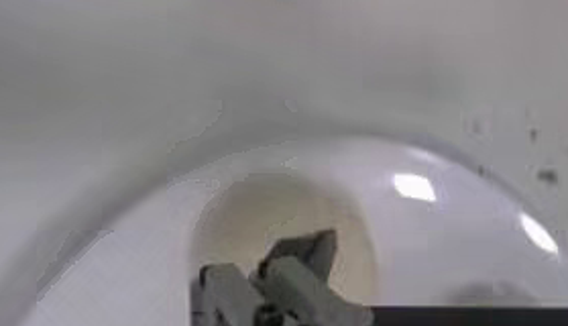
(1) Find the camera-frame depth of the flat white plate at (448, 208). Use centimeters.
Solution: 35.1 cm
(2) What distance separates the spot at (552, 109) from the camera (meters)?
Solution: 0.390 m
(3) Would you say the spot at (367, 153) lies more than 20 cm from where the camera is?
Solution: yep
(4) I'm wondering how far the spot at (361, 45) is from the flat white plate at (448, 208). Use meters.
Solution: 0.102 m
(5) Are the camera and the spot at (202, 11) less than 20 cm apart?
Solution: nope
